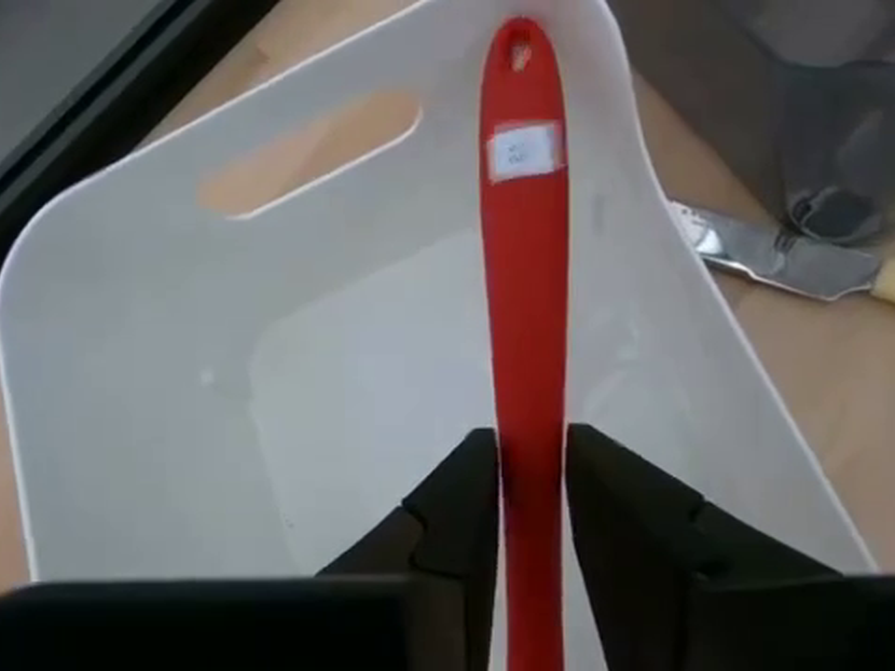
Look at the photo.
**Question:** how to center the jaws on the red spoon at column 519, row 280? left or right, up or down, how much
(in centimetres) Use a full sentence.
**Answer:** You point straight at the red spoon at column 519, row 280 after moving 0 centimetres to the left and 3 centimetres up.

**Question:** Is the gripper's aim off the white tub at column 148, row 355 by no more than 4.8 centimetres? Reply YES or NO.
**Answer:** NO

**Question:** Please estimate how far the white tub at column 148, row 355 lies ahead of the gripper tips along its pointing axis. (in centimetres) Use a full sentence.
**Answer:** Counting only the direction the gripper points, the white tub at column 148, row 355 is ahead of the jaw tips by 7 centimetres.

